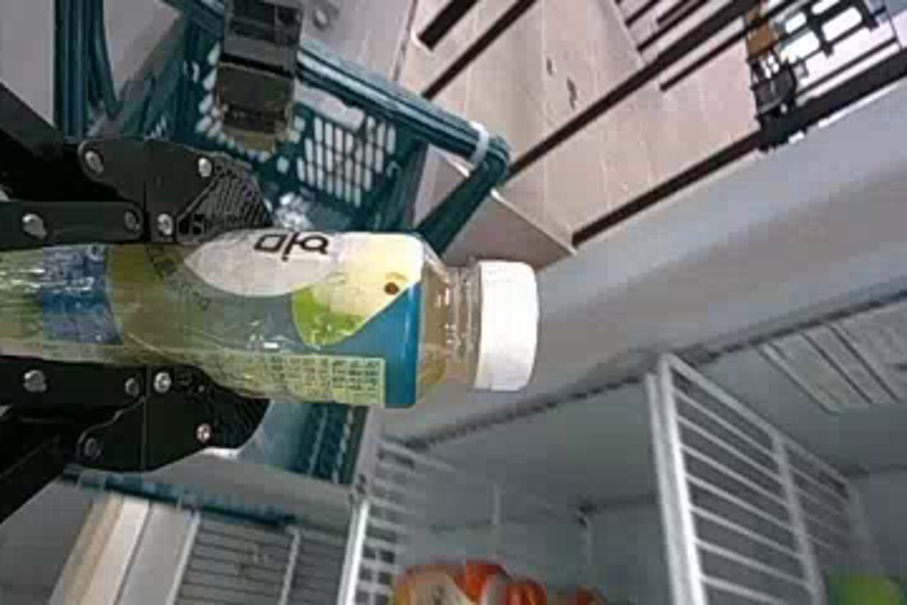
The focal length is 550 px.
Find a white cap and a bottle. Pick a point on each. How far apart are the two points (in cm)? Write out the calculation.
White cap: at (507, 278), depth ≈ 16.3 cm
Bottle: at (311, 316), depth ≈ 15.0 cm
Offset in the image plane ≈ 5.6 cm
Depth offset = 16.3 - 15.0 = 1.3 cm
Straight-line distance = sqrt(offset in the image plane^2 + depth offset^2) = sqrt(5.6^2 + 1.3^2) = 5.7 cm
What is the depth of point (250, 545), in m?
0.871
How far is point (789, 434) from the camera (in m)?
0.439
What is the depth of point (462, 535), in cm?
59.8
